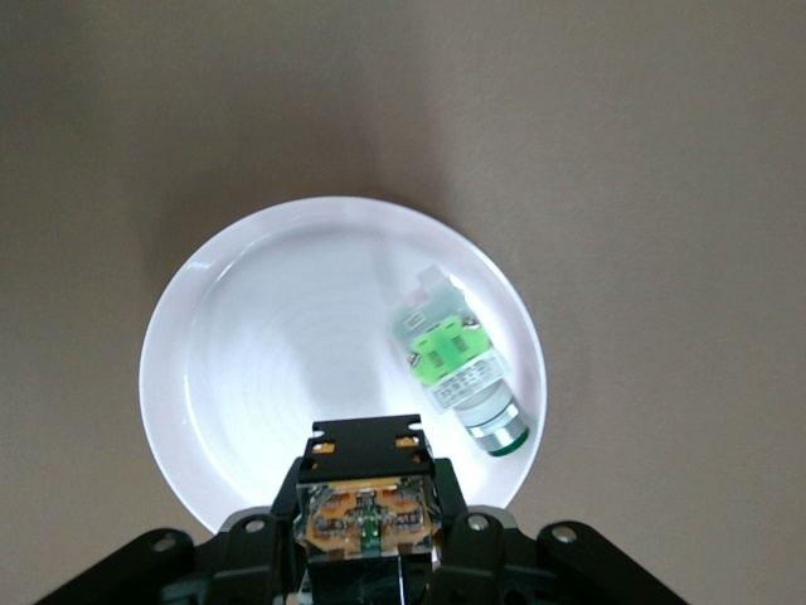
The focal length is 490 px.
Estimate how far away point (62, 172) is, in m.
0.217
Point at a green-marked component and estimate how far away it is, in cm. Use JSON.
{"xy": [455, 340], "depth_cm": 20.3}
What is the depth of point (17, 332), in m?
0.232
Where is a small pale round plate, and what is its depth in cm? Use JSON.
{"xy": [267, 343], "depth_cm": 23.2}
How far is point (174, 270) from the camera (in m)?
0.227
